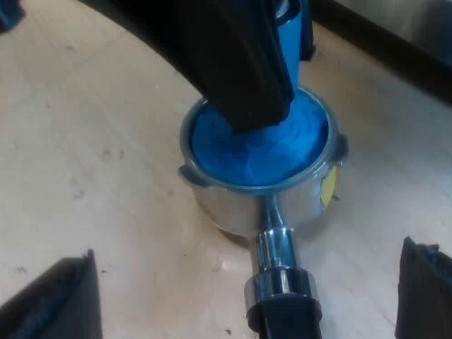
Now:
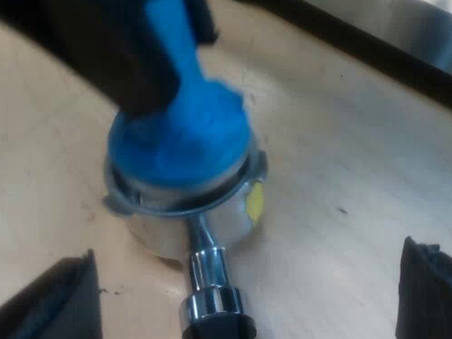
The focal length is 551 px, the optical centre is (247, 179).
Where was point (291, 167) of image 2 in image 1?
hidden
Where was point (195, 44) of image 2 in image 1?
moved
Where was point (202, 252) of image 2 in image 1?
moved
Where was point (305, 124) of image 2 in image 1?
hidden
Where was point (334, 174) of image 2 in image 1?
hidden
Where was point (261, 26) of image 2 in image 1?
hidden
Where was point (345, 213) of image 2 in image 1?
[338, 200]
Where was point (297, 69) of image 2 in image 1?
hidden
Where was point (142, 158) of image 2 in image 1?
moved
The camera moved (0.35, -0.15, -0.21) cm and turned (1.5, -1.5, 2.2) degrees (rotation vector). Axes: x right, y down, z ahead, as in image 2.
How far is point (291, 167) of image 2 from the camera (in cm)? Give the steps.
In image 1: hidden, so can't triangulate
Estimated depth ≈ 25.6 cm
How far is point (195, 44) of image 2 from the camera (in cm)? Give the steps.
In image 1: it moved, so can't triangulate
Estimated depth ≈ 17.7 cm
